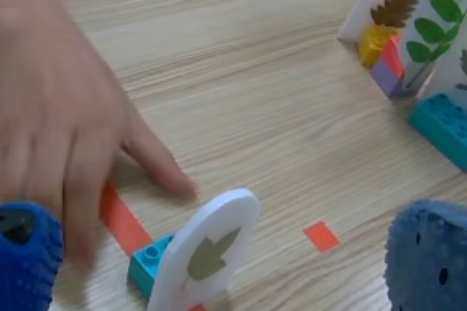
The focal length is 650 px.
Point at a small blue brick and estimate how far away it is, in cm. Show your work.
Location: (457, 135)
Endpoints: (438, 146), (466, 115)
Apparent size = √((466 - 438)² + (146 - 115)²) = 42 px
Physical size ≈ 3.5 cm
Distance = focal length × physical size / apparent size = 650 × 3.5 / 42 = 54.2 cm
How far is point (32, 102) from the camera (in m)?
0.360
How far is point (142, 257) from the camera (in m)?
0.363
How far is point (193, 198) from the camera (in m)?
0.427
